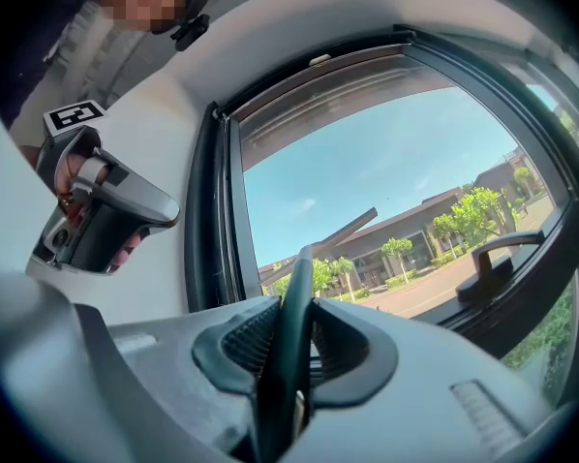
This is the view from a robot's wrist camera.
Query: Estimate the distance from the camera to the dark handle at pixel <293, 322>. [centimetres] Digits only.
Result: 9
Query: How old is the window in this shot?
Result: Can't tell the window's age from a photo.
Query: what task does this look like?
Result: Possibly wiping or cleaning a window
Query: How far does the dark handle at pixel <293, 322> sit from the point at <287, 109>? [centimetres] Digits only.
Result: 63
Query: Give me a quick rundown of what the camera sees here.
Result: A wide-angle view from a gripper, with its dark ribbed jaws at the bottom centre around a long dark green or black object, facing a dark-framed window. A hand holds a second grey and black device with a square black-and-white marker on the left. Outside are a low building, small green trees, a paved area and a blue sky.
